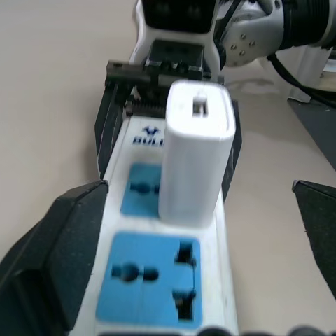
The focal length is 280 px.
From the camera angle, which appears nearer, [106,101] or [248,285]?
[248,285]

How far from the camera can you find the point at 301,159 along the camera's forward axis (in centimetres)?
21.5

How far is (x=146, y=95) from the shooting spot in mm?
192

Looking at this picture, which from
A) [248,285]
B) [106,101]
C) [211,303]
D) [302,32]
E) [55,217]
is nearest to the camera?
[55,217]

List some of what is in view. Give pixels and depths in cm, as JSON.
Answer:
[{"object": "white charger", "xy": [196, 150], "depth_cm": 9.3}]

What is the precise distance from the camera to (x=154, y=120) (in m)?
0.168

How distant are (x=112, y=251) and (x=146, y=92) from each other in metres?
0.119

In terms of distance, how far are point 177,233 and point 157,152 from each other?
0.166ft

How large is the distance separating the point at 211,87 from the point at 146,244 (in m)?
0.068

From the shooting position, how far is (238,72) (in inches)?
13.04

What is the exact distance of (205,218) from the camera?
0.374 ft

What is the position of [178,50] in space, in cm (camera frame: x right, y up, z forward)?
(0.7, 7.4, 17.5)

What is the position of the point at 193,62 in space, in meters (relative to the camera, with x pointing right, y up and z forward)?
(0.016, 0.064, 0.169)

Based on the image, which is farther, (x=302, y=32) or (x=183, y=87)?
(x=302, y=32)

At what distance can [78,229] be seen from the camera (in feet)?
0.251

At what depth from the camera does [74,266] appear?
73mm

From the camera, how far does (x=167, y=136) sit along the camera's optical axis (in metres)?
0.095
